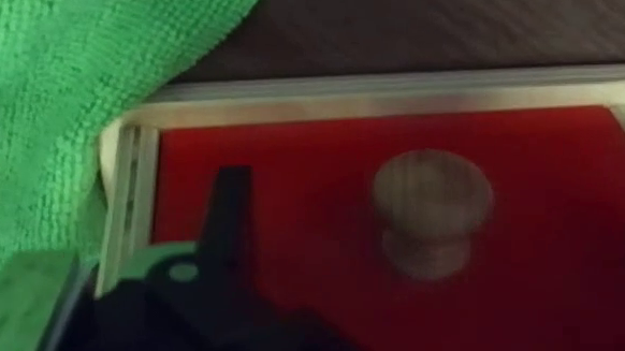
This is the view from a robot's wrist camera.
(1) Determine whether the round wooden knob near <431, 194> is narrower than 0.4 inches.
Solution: Nope
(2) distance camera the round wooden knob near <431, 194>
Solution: 6.3 inches
